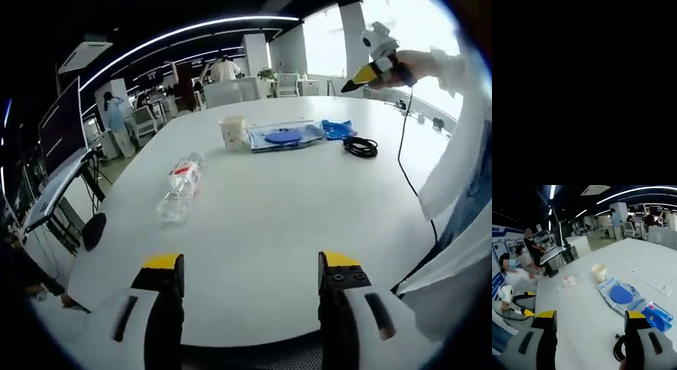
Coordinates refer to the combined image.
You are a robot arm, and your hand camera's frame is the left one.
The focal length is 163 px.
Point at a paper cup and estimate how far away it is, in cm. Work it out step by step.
Position in the image: (232, 131)
Edges: (222, 135), (247, 131)
Size in pixels = √((247 - 222)² + (135 - 131)²) = 25 px
True size ≈ 6.4 cm
Distance = focal length · true size / size in pixels = 163 · 6.4 / 25 = 41.7 cm
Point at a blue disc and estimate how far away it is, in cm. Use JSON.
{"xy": [283, 137], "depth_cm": 44.0}
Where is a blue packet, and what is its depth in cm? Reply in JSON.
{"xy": [337, 128], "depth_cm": 45.3}
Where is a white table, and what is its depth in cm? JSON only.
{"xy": [261, 223], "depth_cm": 23.3}
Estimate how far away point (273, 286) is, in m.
0.157
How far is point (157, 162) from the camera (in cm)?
46.4
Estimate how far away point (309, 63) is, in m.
3.319
